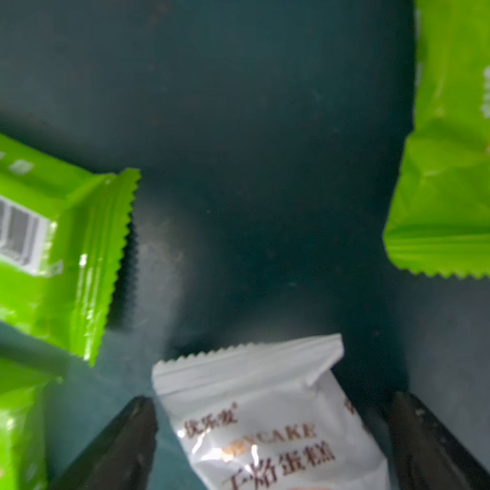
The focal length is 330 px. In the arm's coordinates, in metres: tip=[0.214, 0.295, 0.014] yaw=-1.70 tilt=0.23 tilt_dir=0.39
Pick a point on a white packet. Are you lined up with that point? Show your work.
White packet: pixel (286, 457)
Where the gripper would land: (265, 419)
Gap right in the image ≈ 0.007 m
Gap up in the image ≈ 0.010 m (measured parallel to the ground, though from here the point appears below the landing spot)
Image right, in the arm's axes = (cos(yaw), sin(yaw)) = (cos(-1.70), sin(-1.70)) = (-0.129, -0.992)
Image up, in the arm's axes = (-sin(yaw), cos(yaw)) = (0.992, -0.129)
Move = gap right * image right + gap up * image up = 0.007 * (-0.129, -0.992) + 0.010 * (0.992, -0.129) = (0.009, -0.008) m
New position = tip + move = (0.214, 0.295) + (0.009, -0.008) = (0.223, 0.287) m
Length of the move = sqrt(0.009^2 + (-0.008)^2) = 0.012 m
Lined up (within 0.02 m)? 0.012 < 0.02, so yes
